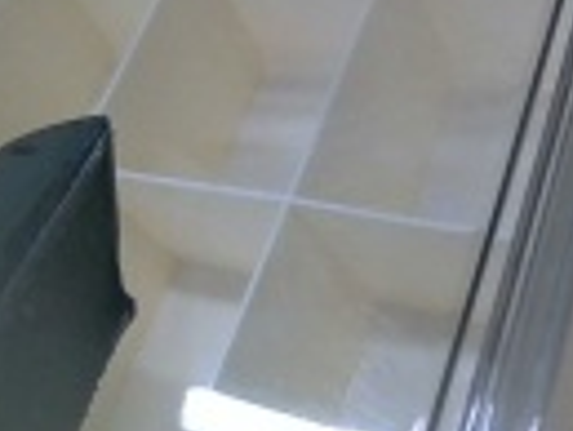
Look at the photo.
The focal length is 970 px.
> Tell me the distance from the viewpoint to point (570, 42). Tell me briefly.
0.13m, roughly.
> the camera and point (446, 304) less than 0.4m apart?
Yes.
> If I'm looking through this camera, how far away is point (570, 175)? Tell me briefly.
I'd say 0.12m.
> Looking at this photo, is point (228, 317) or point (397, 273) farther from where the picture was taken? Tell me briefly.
Point (228, 317) is further away.
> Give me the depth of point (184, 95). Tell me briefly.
The camera is 0.24m from point (184, 95).
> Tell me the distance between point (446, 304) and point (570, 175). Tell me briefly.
Around 0.08m, point to point.
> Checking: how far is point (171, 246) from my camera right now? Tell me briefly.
It's 0.24m away.
